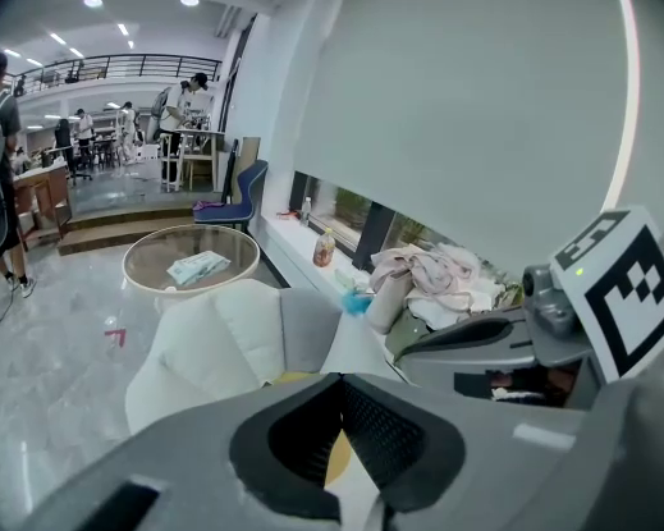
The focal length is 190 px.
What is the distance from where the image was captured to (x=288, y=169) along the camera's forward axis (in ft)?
4.83

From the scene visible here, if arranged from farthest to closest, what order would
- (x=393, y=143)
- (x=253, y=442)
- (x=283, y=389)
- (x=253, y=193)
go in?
(x=253, y=193) → (x=393, y=143) → (x=283, y=389) → (x=253, y=442)

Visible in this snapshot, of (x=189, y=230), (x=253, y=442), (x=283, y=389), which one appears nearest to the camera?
(x=253, y=442)

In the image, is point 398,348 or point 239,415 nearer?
point 239,415

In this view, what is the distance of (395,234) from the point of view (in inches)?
42.58

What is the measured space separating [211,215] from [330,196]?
95.3 centimetres

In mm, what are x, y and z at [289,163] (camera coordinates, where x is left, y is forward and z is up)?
(339, 1450, 819)

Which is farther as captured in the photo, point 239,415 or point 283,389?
point 283,389

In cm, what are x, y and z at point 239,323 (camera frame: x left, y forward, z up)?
(29.2, 56.6, -17.9)

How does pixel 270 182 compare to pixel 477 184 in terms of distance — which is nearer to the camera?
pixel 477 184

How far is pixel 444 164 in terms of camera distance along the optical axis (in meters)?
0.63

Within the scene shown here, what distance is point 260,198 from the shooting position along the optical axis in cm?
148.9

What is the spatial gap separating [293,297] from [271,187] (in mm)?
1109

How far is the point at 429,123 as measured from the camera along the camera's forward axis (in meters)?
0.64

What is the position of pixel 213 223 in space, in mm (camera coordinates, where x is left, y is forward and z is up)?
(778, 1160, 284)

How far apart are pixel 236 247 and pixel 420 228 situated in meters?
0.99

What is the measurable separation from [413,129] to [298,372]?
3.530ft

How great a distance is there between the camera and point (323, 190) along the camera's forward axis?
5.467 feet

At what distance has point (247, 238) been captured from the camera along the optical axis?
37.85 inches

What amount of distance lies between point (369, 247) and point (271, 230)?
742 millimetres

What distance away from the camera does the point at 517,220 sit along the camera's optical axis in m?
0.46

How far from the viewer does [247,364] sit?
0.56 meters

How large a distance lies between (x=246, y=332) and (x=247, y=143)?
1968 millimetres
